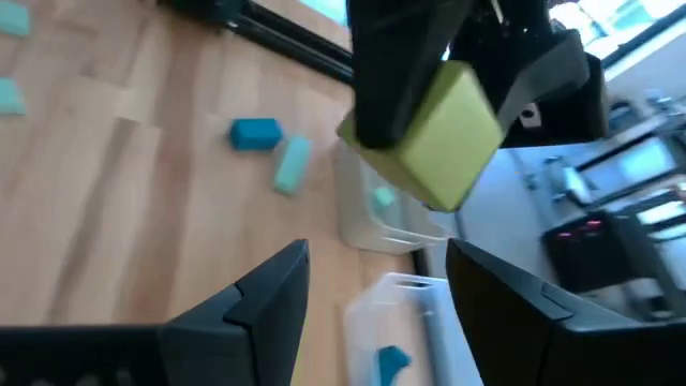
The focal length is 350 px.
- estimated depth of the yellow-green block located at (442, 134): 10.2 cm.
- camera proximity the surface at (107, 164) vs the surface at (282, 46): The surface at (107, 164).
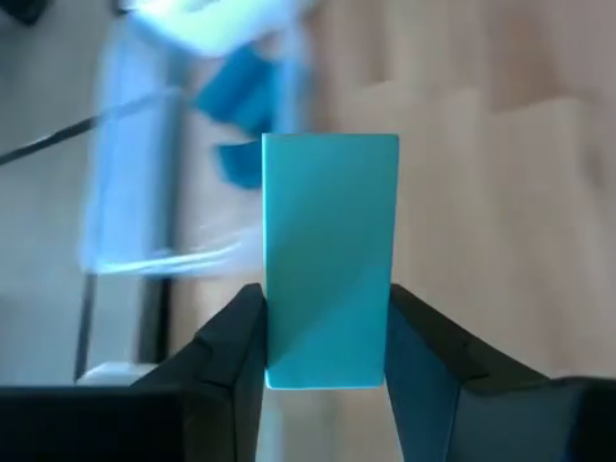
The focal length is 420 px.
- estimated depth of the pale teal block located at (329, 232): 8.9 cm.
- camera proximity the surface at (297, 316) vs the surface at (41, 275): The surface at (297, 316).
